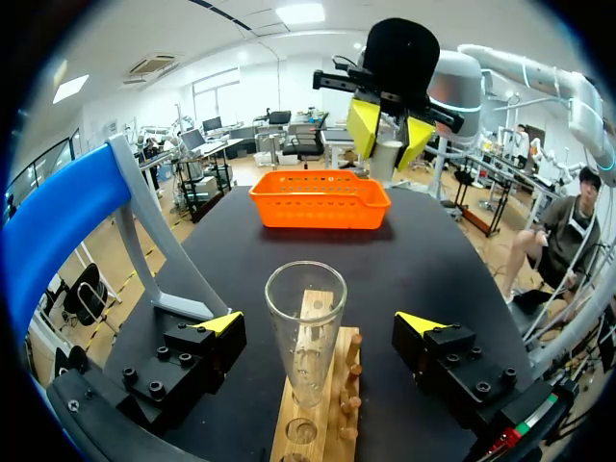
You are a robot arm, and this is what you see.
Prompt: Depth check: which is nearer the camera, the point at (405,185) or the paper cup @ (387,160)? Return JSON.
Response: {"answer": "paper cup @ (387,160)"}

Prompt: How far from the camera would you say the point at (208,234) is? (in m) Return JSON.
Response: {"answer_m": 0.438}

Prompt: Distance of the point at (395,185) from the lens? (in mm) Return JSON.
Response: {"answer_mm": 2291}

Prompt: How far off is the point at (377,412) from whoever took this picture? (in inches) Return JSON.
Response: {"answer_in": 6.4}

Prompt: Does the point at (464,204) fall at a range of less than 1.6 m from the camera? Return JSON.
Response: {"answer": false}

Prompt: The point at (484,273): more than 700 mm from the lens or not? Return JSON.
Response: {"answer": false}

